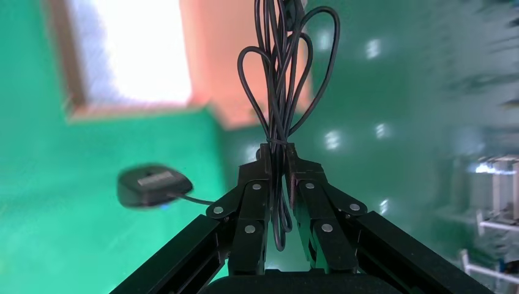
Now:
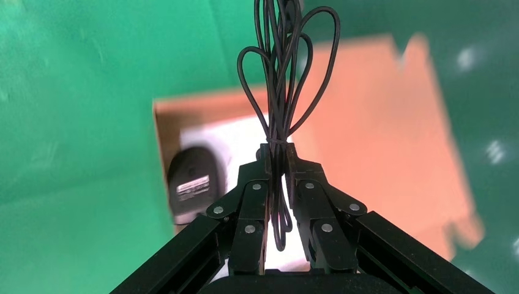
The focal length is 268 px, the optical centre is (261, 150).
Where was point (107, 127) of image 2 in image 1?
out of view
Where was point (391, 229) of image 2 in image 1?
on the gripper
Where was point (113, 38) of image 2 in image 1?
out of view
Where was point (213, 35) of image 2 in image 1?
out of view
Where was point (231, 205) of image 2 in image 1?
on the gripper
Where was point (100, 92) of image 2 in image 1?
out of view
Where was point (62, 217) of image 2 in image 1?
out of view
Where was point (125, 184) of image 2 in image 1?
out of view
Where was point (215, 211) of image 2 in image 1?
on the gripper
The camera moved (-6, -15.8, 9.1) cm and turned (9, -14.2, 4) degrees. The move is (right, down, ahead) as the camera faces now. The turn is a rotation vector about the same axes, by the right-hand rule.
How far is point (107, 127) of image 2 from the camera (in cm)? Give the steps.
Same point in image 1: out of view, so can't triangulate
Estimated depth ≈ 31.5 cm
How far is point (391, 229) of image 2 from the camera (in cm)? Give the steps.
Same point in image 1: it moves with the camera, so can't triangulate
Estimated depth ≈ 8.9 cm
